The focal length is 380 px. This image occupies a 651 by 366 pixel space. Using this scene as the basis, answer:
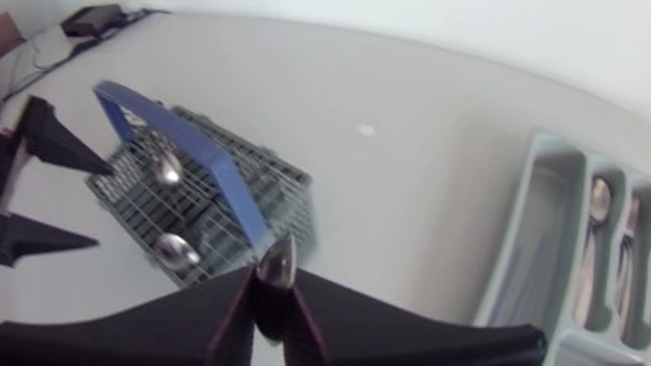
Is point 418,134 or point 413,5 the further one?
point 413,5

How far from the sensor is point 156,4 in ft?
3.082

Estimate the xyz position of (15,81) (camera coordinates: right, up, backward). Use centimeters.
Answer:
(-95.3, 31.8, -85.0)

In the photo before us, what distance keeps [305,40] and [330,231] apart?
0.446m

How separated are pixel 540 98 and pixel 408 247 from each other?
37.5 cm

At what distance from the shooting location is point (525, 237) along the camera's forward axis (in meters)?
0.402

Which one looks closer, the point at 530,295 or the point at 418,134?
the point at 530,295

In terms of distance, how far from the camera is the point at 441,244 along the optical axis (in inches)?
16.26

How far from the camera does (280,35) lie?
74.9 cm

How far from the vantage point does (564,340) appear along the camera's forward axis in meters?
0.287

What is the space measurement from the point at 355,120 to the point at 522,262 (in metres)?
0.310

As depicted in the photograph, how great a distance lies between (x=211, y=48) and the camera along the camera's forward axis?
74.9 centimetres

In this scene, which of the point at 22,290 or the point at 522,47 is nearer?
the point at 22,290

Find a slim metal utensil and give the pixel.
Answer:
(275, 264)

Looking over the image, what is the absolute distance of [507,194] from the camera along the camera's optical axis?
0.445 meters

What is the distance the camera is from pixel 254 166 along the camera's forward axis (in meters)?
0.350

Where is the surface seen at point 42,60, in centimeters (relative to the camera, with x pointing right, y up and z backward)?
(-88.9, 39.5, -90.4)

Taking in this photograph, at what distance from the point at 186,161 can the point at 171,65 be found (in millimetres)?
474
